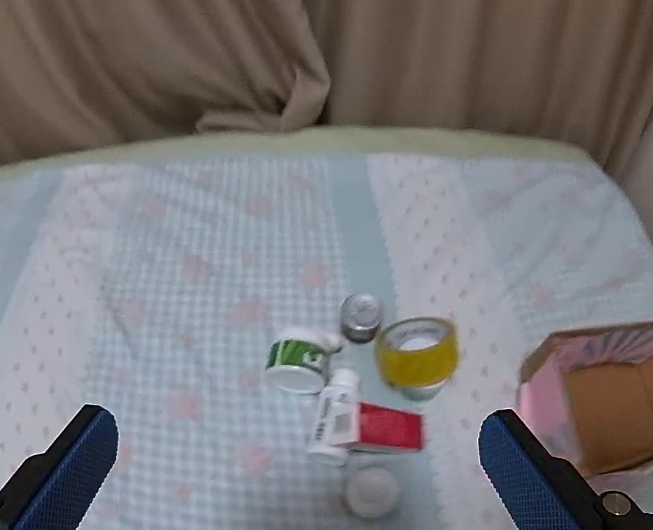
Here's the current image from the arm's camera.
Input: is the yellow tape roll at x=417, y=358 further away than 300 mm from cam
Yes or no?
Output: Yes.
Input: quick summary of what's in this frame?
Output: A gripper's two fingers over a bed with a patterned sheet, with a cluster of small items including a tape roll, bottles and a red and white box, plus an open box on the right.
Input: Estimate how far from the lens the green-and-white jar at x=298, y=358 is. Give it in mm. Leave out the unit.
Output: 511
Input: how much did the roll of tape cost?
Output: Can't tell the tape's price from the photo.
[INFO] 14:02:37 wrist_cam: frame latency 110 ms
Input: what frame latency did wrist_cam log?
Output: It logged 110 ms.
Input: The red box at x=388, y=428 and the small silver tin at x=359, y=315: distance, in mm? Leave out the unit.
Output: 173
